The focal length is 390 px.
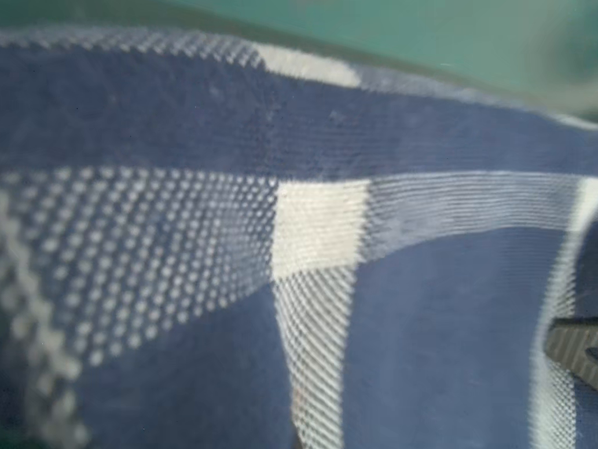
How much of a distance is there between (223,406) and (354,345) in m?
0.056

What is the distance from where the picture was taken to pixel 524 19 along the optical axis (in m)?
0.202

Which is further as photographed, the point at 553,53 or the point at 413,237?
the point at 553,53

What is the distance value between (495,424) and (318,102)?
132 millimetres

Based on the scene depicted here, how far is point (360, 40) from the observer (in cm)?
13.6

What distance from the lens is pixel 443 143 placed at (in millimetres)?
118

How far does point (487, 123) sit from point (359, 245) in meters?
0.056

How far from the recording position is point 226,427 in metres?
0.065

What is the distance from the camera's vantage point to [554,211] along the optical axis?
0.160m

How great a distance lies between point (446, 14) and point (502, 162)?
6.8cm

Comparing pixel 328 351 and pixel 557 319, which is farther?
pixel 557 319

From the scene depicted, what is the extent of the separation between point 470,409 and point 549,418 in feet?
0.171

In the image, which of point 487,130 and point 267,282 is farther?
point 487,130

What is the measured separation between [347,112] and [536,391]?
0.141 m

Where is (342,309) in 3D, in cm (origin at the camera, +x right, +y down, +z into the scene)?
(1.1, 2.2, 11.0)

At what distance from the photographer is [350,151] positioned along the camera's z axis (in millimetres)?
101

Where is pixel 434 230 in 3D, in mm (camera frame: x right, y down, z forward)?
(40, 1, 124)

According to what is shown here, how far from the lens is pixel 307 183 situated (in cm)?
9.5

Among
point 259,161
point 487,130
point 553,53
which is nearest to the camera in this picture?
point 259,161

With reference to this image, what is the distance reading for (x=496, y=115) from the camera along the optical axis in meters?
0.130

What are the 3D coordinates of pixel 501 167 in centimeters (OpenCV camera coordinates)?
(6.4, -1.8, 13.4)

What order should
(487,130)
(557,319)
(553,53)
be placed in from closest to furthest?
1. (487,130)
2. (557,319)
3. (553,53)

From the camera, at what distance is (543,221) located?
15.8 centimetres
